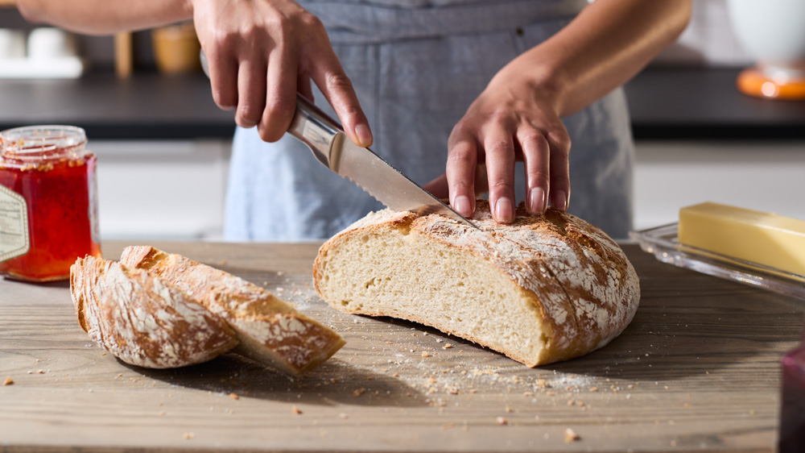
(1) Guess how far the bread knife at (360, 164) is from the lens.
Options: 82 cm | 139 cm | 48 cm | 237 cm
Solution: 82 cm
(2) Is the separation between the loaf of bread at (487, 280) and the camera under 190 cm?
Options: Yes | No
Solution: Yes
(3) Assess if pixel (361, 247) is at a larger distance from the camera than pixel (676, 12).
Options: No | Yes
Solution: No
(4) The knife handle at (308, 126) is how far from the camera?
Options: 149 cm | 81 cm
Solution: 81 cm
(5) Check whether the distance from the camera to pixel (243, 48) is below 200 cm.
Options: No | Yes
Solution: Yes
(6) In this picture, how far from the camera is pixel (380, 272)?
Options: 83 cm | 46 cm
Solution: 83 cm
